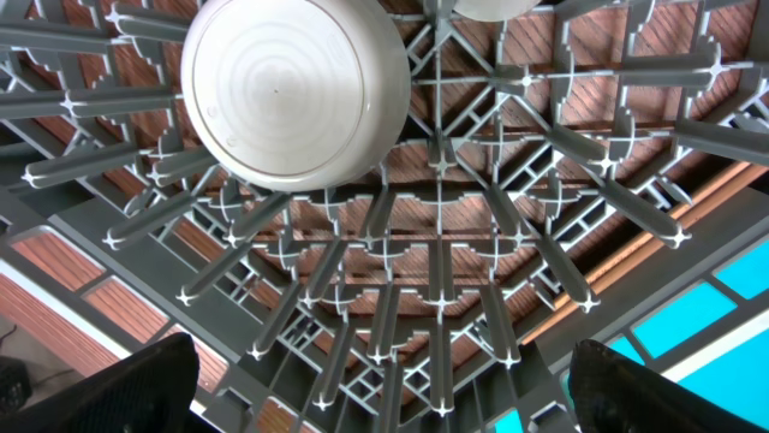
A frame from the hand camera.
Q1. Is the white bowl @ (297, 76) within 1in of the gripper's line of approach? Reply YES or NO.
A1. NO

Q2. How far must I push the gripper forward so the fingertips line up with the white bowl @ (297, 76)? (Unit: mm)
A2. 113mm

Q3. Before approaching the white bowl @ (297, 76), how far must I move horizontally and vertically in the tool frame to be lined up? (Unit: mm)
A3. 39mm left, 52mm up

